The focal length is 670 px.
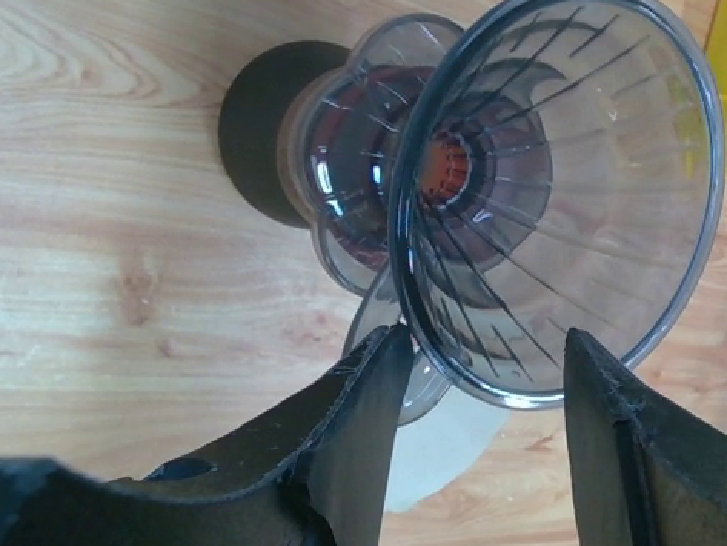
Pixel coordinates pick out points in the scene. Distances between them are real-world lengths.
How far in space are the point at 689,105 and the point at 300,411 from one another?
126 mm

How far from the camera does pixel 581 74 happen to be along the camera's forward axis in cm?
16.7

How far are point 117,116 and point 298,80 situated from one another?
0.079m

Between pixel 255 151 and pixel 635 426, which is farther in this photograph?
pixel 255 151

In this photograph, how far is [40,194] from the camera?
0.309 meters

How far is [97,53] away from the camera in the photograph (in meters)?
0.300

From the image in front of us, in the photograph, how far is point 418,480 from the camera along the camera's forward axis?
423mm

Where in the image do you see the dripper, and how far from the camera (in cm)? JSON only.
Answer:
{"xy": [561, 177], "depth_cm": 18.8}

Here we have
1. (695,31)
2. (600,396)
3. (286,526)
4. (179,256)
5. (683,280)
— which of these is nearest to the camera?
(286,526)

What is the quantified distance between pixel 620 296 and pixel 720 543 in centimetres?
14.2

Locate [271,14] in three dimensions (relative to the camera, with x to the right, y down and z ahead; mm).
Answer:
(-42, -120, 319)

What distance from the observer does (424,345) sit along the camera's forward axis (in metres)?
0.151

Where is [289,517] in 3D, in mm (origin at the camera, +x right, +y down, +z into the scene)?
(-7, 24, 67)

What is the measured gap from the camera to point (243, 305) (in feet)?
1.162

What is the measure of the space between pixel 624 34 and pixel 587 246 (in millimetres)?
62

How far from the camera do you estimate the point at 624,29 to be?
149 millimetres

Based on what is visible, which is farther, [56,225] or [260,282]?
[260,282]

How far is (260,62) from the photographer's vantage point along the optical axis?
321mm
